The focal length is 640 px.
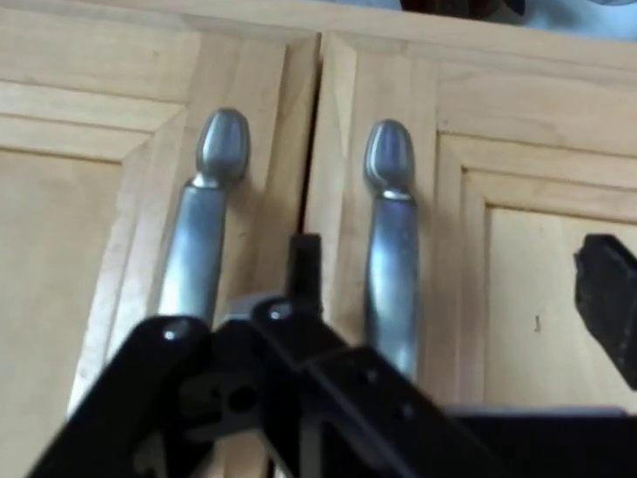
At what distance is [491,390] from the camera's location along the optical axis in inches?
7.45

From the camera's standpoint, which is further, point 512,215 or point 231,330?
point 512,215

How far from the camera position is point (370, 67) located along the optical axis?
20.9cm

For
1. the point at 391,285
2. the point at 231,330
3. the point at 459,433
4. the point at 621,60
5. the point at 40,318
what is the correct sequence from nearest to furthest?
the point at 459,433 → the point at 231,330 → the point at 391,285 → the point at 40,318 → the point at 621,60

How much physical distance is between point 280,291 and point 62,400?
0.07m

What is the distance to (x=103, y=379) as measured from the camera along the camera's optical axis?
0.10 meters

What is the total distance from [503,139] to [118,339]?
13.3 centimetres

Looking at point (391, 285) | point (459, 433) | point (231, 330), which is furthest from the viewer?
point (391, 285)

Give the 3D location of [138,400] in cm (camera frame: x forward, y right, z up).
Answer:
(9.7, -2.7, -2.4)

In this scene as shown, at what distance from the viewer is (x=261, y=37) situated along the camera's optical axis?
0.21 m

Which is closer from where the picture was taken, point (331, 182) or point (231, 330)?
point (231, 330)

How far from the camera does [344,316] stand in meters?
0.18

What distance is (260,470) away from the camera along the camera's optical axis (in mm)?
167

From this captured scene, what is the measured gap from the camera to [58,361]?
18.6 cm

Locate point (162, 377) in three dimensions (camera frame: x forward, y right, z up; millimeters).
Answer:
(102, -24, -22)

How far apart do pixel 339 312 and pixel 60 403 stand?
0.270 ft

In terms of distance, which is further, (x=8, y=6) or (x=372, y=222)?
(x=8, y=6)

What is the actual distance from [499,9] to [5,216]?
46.7 cm

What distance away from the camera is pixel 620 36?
23.35 inches

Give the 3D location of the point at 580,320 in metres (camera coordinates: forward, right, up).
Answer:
(0.198, 0.082, -0.026)

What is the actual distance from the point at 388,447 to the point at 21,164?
0.17m

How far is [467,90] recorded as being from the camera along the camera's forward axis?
20.8 centimetres

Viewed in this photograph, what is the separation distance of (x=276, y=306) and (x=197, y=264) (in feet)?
0.16
